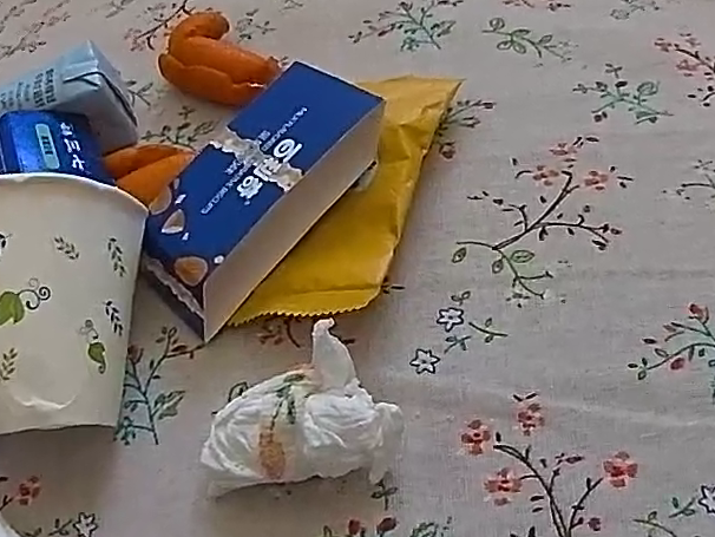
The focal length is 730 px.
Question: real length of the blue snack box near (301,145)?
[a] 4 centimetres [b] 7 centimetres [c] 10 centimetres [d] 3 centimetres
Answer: [c]

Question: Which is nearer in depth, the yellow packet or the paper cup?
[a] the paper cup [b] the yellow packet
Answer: [a]

